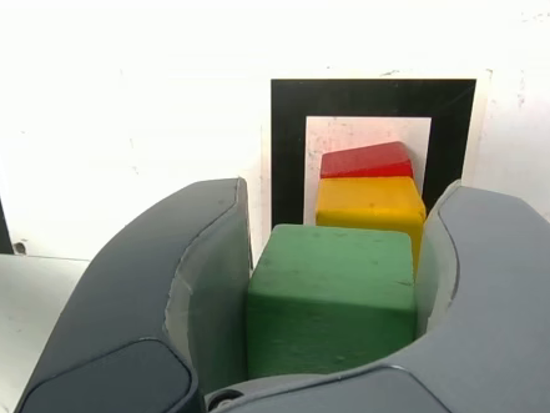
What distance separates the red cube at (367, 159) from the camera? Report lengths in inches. 9.3
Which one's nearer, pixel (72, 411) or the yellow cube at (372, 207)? pixel (72, 411)
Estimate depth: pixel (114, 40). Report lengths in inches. 9.9
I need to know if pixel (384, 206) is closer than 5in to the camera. no
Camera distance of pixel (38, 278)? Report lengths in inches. 12.2
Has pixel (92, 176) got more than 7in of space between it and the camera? yes
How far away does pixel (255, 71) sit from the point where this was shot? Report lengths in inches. 9.8
